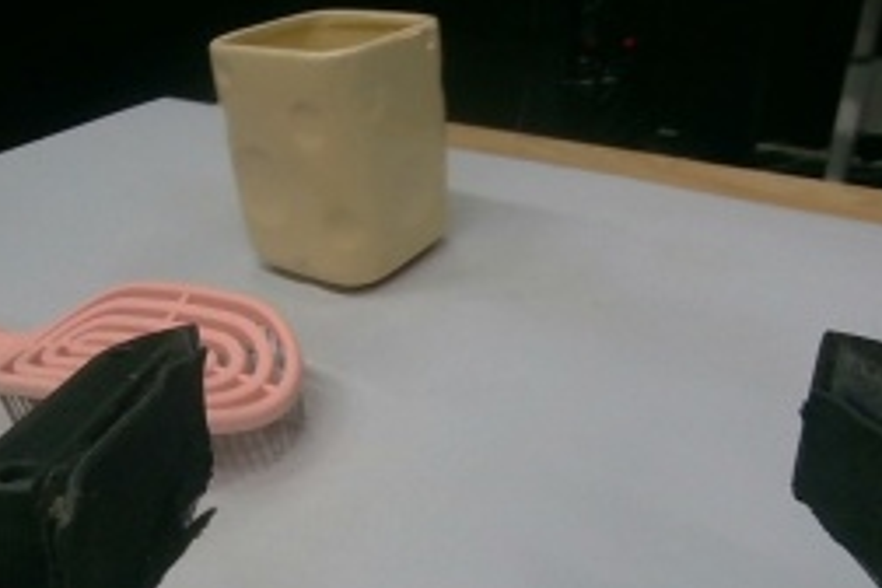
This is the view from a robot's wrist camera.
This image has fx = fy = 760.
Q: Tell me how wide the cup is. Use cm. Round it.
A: 10 centimeters.
